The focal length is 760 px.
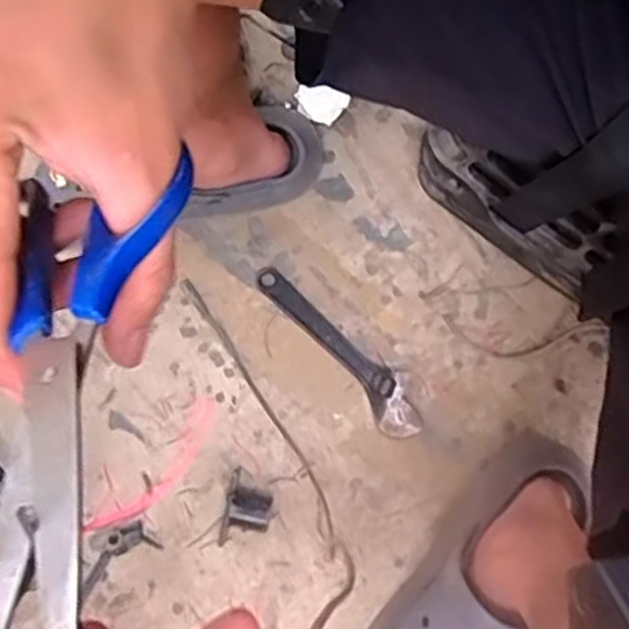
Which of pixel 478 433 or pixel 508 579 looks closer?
pixel 508 579

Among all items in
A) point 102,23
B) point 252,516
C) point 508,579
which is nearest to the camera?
point 102,23

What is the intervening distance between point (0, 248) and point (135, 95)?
0.178 feet

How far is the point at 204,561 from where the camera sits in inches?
27.46

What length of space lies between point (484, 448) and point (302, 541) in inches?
6.83

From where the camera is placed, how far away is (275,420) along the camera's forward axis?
2.353 feet

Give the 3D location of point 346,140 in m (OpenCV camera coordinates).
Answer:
(0.033, -0.178, 0.751)

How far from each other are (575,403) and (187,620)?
0.37 meters

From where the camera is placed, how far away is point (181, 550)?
2.297ft

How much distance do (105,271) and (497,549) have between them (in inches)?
18.52

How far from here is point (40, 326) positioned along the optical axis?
0.670ft

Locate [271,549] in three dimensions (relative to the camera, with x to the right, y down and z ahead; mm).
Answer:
(-35, 189, 698)

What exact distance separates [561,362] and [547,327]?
3.3 cm

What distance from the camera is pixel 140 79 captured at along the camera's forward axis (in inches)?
8.22

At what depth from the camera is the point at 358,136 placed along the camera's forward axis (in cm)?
75.2

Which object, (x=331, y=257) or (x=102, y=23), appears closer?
(x=102, y=23)

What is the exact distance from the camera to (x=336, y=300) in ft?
2.38

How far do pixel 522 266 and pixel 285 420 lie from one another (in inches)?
10.24

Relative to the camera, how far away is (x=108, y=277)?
8.12 inches

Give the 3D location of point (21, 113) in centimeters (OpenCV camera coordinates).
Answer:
(-7.6, -5.2, 19.0)

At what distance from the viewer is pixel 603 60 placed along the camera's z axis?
1.223 ft

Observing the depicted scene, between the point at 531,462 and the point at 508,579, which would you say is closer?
the point at 508,579

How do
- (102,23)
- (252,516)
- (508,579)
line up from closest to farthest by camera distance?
(102,23) < (508,579) < (252,516)
